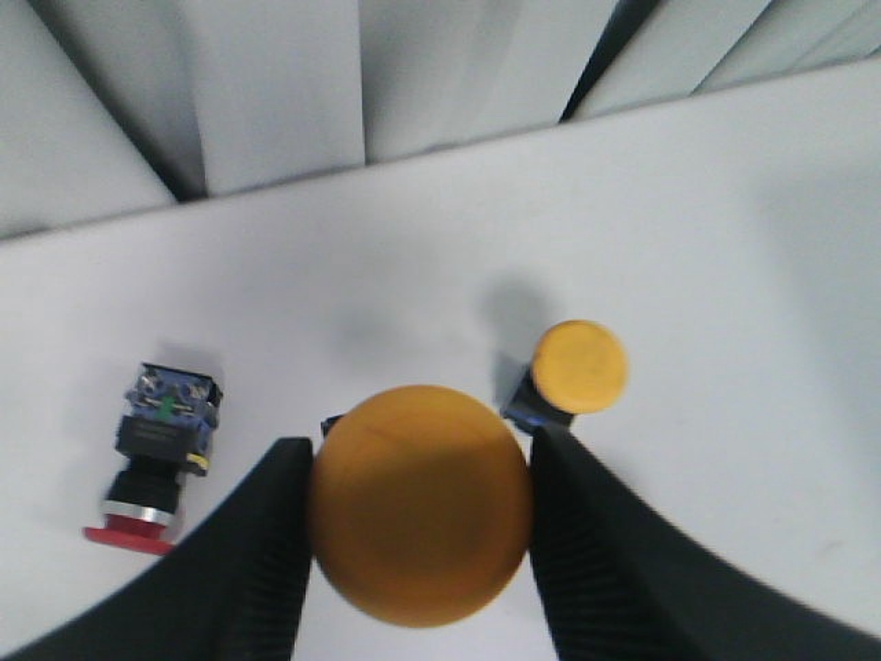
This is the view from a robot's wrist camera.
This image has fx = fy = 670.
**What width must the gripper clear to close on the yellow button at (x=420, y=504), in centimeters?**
Looks like 3.5 centimeters.

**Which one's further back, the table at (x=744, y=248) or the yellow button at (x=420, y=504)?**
The farther one is the table.

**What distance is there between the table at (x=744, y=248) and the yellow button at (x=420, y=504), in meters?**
~0.337 meters

